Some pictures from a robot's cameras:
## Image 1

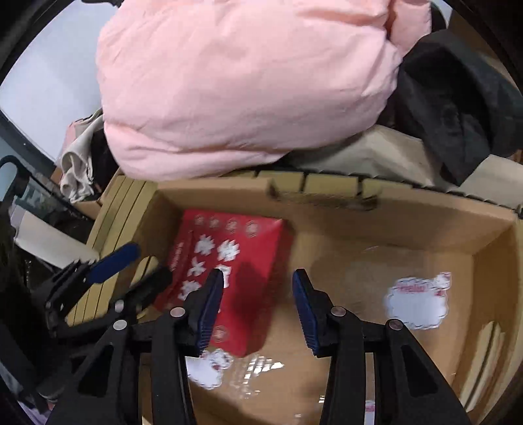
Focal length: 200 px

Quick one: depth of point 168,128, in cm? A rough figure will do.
The camera is 16 cm from point 168,128.
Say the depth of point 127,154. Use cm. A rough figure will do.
I'd say 21 cm.
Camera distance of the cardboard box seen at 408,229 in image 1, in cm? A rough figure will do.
Approximately 11 cm.
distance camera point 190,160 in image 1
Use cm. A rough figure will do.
Its depth is about 20 cm.
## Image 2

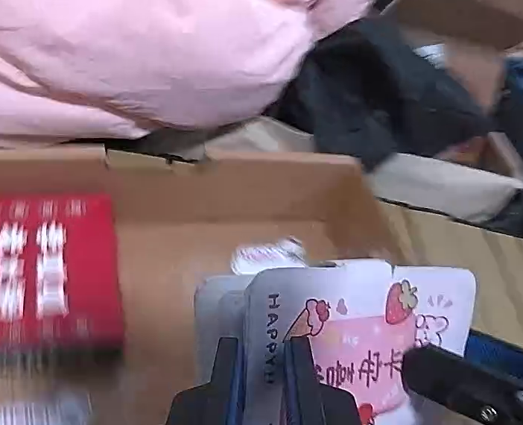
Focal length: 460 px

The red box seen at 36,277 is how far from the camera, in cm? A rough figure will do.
24 cm, roughly.
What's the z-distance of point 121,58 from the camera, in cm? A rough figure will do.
I'd say 29 cm.
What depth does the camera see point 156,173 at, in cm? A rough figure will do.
30 cm.
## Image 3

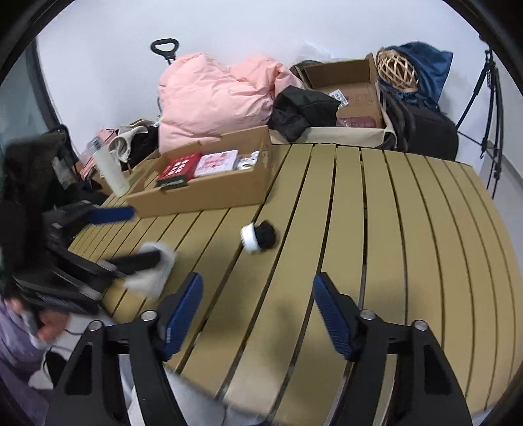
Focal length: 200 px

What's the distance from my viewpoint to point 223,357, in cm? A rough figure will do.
Approximately 19 cm.
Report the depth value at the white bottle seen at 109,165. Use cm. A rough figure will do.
Somewhere near 50 cm.
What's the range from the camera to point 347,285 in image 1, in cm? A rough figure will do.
It's 14 cm away.
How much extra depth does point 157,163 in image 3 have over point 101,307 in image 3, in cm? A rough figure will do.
Something like 23 cm.
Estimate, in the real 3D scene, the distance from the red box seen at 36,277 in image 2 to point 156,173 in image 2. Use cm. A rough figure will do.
Around 10 cm.
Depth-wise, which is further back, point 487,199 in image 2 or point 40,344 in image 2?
It would be point 487,199 in image 2.
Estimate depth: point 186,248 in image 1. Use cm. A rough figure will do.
16 cm.
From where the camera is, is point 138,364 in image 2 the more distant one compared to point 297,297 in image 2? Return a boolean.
true
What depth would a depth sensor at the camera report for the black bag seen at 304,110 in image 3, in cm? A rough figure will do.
Close to 44 cm.
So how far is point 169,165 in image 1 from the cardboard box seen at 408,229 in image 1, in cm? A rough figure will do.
~24 cm
